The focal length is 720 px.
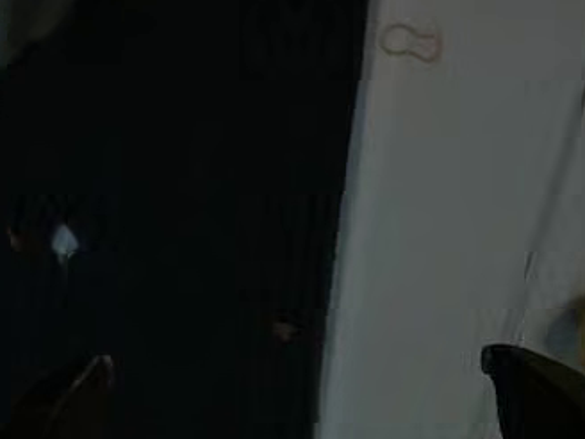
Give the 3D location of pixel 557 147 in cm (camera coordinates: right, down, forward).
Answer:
(24.6, -6.6, 70.2)

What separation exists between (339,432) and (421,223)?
266mm

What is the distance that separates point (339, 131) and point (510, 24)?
17.0 centimetres

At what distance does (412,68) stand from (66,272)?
36.4cm

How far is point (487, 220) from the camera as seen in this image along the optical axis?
720 mm

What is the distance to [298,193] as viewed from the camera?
674mm

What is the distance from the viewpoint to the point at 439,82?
2.150 feet

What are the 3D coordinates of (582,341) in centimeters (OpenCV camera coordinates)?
(30.7, 13.1, 78.5)

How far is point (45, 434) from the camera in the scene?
8.1 cm

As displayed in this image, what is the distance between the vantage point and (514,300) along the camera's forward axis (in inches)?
30.19

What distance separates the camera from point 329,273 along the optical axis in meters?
0.718

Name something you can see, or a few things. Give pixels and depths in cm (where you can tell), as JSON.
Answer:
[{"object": "white tiled floor", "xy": [507, 173], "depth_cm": 70.4}, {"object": "dark mat", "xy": [186, 211]}]

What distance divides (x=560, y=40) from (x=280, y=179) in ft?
0.892

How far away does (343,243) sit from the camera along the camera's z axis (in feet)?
2.315

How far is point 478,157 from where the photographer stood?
69.2cm

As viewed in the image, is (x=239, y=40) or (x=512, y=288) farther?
(x=512, y=288)
